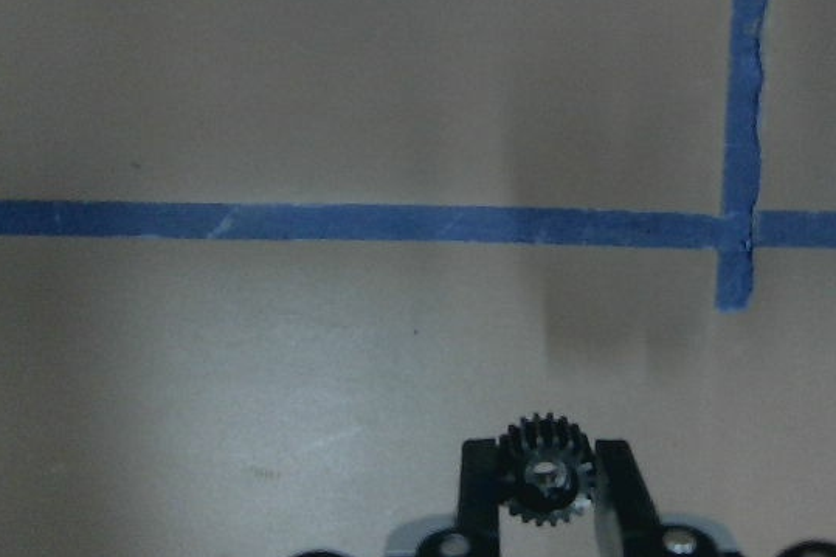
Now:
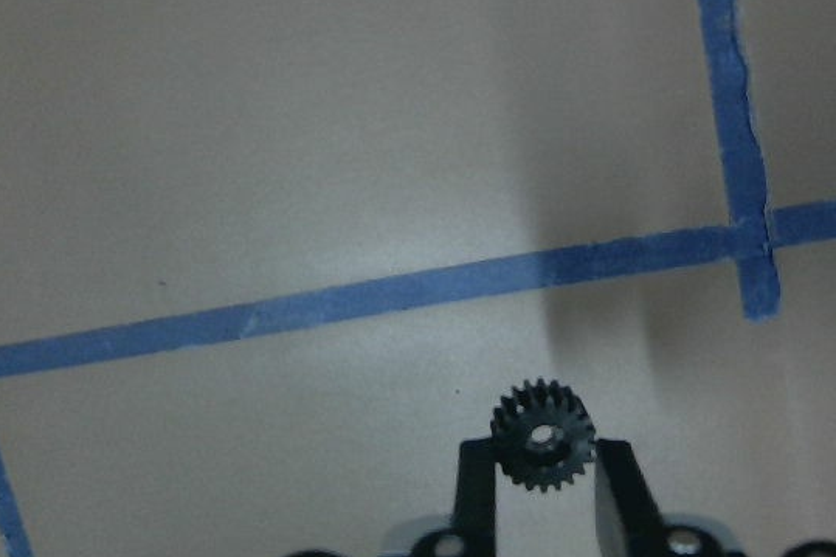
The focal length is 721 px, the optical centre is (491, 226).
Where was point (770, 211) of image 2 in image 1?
[757, 211]
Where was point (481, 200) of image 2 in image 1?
[490, 147]
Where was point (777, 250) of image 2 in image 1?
[757, 249]
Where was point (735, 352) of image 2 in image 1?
[700, 340]
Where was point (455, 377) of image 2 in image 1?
[424, 318]
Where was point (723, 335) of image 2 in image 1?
[692, 321]
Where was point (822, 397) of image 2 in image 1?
[770, 397]
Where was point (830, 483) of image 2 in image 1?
[761, 481]
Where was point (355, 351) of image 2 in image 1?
[328, 274]
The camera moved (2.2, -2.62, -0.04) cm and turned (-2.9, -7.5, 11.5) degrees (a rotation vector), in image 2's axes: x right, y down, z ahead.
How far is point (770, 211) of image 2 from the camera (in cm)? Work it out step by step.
Same point in image 1: (757, 211)
Lens distortion: small
Without the rotation = (757, 211) rotated by (2.9, 7.5, -11.5) degrees = (858, 107)
Disparity in y = 107 - 211 = -104 px
Pixels from centre = 107 - 226 = -119 px
Depth = (focal length * move down - pixels from centre * move ahead) / disparity = (721 * (-2.62) - (-119) * (-0.04)) / (-104) = (-1889.02 - 4.76) / (-104) = -1893.78 / (-104) = 18.2 cm
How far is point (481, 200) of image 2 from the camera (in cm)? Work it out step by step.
Same point in image 1: (490, 147)
Lens distortion: small
Without the rotation = (490, 147) rotated by (2.9, 7.5, -11.5) degrees = (565, 102)
Disparity in y = 102 - 200 = -98 px
Pixels from centre = 102 - 226 = -124 px
Depth = (focal length * move down - pixels from centre * move ahead) / disparity = (721 * (-2.62) - (-124) * (-0.04)) / (-98) = (-1889.02 - 4.96) / (-98) = -1893.98 / (-98) = 19.3 cm
